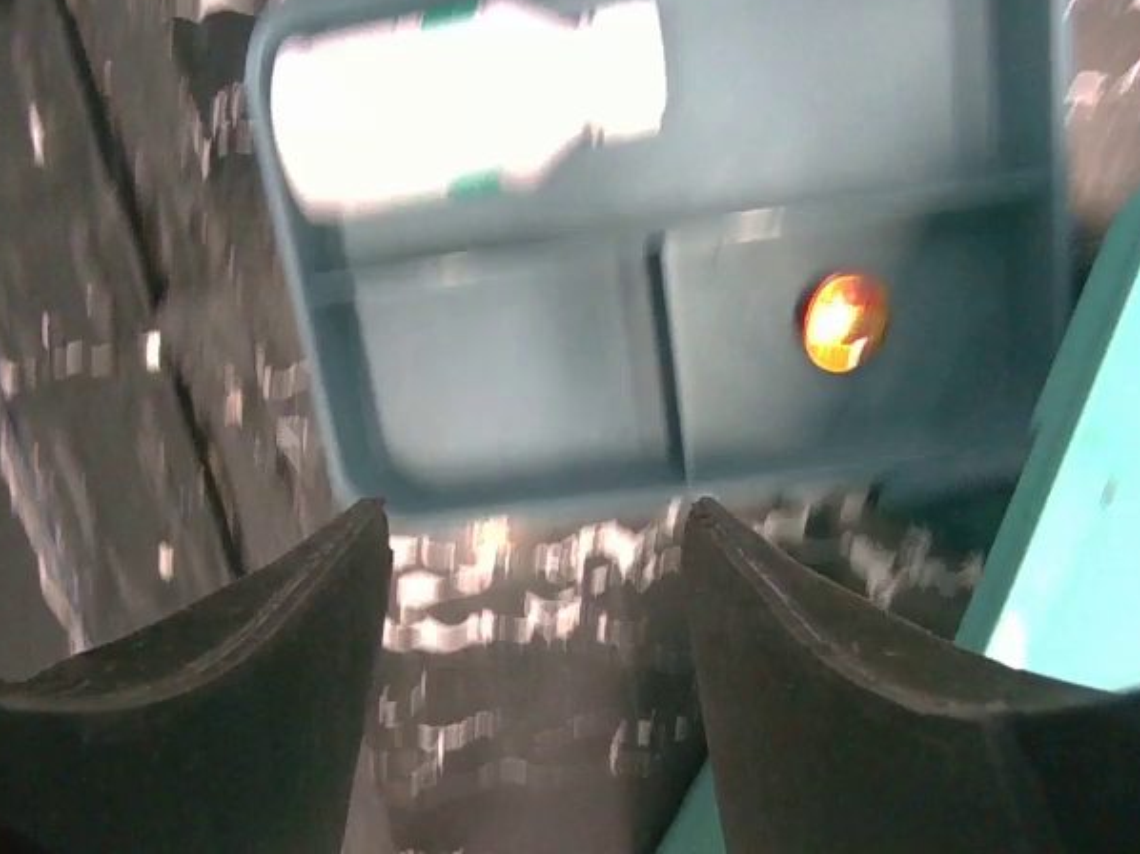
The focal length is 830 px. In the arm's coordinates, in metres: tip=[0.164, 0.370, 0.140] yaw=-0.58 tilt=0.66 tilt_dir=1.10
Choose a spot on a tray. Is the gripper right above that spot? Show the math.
Tray: at (551, 334)
Where the gripper would land: (565, 382)
Gap right in the image ≈ -0.004 m
Gap up in the image ≈ 0.015 m
Image right, in the arm's axes = (cos(yaw), sin(yaw)) = (cos(-0.58), sin(-0.58)) = (0.836, -0.548)
Image up, in the arm's axes = (-sin(yaw), cos(yaw)) = (0.548, 0.836)
Move = gap right * image right + gap up * image up = -0.004 * (0.836, -0.548) + 0.015 * (0.548, 0.836) = (0.005, 0.015) m
Goal = tip + move = (0.164, 0.370) + (0.005, 0.015) = (0.169, 0.385) m
Length of the move = sqrt(0.005^2 + 0.015^2) = 0.016 m
Lined up (within 0.02 m)? 0.016 < 0.02, so yes
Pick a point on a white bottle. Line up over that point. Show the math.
White bottle: at (433, 105)
Where the gripper would land: (565, 382)
Gap right in the image ≈ -0.032 m
Gap up in the image ≈ 0.080 m
Image right, in the arm's axes = (cos(yaw), sin(yaw)) = (cos(-0.58), sin(-0.58)) = (0.836, -0.548)
Image up, in the arm's axes = (-sin(yaw), cos(yaw)) = (0.548, 0.836)
Move = gap right * image right + gap up * image up = -0.032 * (0.836, -0.548) + 0.080 * (0.548, 0.836) = (0.017, 0.084) m
Goal = tip + move = (0.164, 0.370) + (0.017, 0.084) = (0.181, 0.454) m
Length of the move = sqrt(0.017^2 + 0.084^2) = 0.086 m
Lined up before the move (within 0.02 m)? 0.086 >= 0.02, so no
